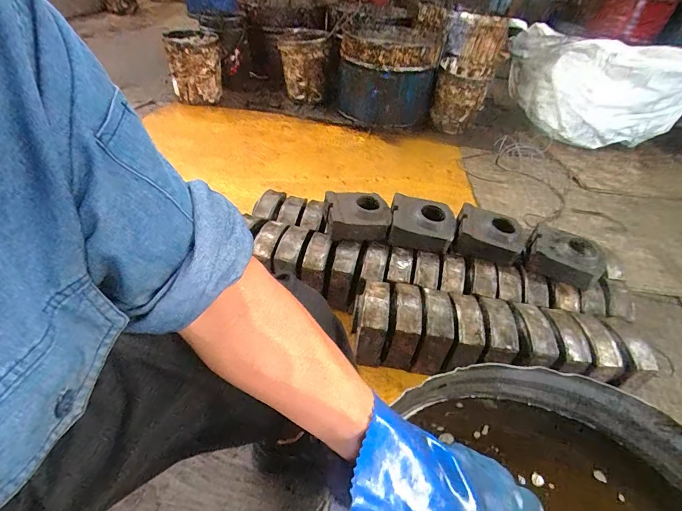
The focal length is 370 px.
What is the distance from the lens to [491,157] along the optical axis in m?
2.02

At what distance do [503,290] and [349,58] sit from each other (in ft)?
5.83

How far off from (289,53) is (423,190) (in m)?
1.32

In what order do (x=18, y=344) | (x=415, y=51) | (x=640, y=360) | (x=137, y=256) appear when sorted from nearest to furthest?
(x=18, y=344) → (x=137, y=256) → (x=640, y=360) → (x=415, y=51)

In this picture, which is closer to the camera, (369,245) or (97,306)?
(97,306)

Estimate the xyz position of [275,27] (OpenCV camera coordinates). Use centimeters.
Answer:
(-43.8, -153.4, 248.4)

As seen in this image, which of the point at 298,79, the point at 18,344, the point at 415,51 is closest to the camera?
the point at 18,344

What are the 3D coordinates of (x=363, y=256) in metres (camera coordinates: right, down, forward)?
(0.064, 0.003, 1.051)

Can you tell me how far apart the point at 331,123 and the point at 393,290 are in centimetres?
165.9

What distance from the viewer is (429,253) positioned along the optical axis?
3.563 feet

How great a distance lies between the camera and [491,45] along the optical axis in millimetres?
2236

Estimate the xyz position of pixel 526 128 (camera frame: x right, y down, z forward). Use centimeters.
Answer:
(127.3, -87.3, 253.3)

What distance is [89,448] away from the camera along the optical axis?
1.169 ft

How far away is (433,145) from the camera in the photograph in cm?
212.4

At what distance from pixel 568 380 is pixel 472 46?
207.8 centimetres

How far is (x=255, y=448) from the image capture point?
2.528ft

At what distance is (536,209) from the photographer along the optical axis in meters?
1.68

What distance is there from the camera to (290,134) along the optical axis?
80.55 inches

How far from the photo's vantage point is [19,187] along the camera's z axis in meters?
0.20

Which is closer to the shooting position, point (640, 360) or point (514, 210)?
point (640, 360)

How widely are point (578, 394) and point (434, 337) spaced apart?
36.6cm

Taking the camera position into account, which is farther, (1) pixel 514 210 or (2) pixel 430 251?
(1) pixel 514 210

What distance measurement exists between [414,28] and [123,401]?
250.8 cm
